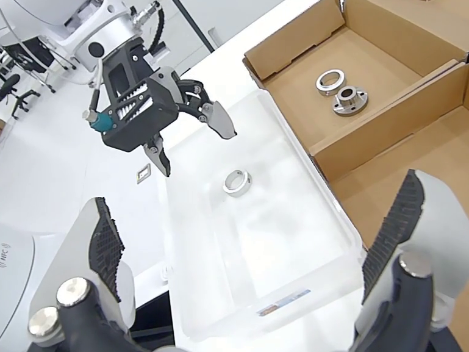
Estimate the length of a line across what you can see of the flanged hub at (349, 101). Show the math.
Real size ≈ 5.4 cm
Edges: (333, 101), (368, 101)
Apparent size = 368 - 333 = 35 px
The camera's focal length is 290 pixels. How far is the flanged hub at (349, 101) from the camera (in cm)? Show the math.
Depth = focal length * real size / apparent size = 290 * 5.4 / 35 = 44.7 cm
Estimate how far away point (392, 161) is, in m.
0.38
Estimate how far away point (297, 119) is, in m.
0.51
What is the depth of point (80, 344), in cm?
6.7
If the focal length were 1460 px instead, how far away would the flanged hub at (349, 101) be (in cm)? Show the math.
Depth = focal length * real size / apparent size = 1460 * 5.4 / 35 = 225.3 cm
